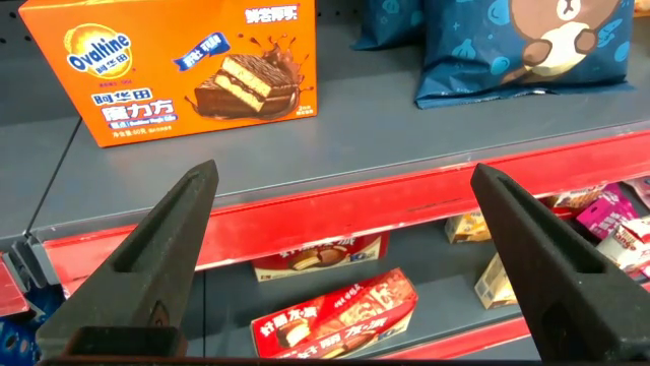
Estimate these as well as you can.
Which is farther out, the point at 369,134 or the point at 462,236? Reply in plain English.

Measured from the camera, the farther of the point at 369,134 and the point at 462,236 is the point at 462,236.

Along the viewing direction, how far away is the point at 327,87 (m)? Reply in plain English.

The z-distance from the camera to the point at 327,87 is 0.332m.

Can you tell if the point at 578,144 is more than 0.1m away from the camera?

yes

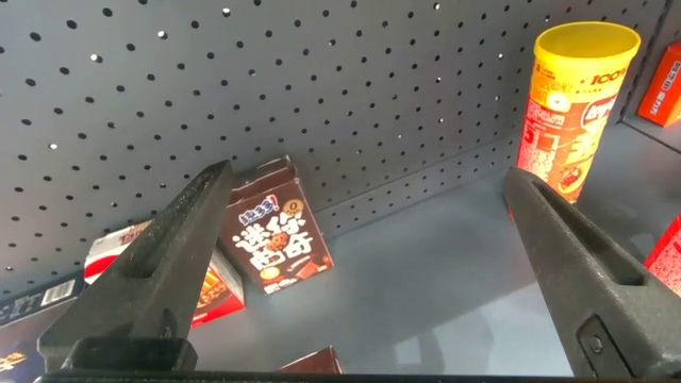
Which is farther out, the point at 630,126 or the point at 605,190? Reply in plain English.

Measured from the camera, the farther of the point at 630,126 and the point at 605,190 is the point at 630,126.

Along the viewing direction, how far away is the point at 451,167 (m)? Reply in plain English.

The z-distance from the camera to the point at 451,167 is 0.447m.

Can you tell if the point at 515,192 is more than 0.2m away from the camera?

no

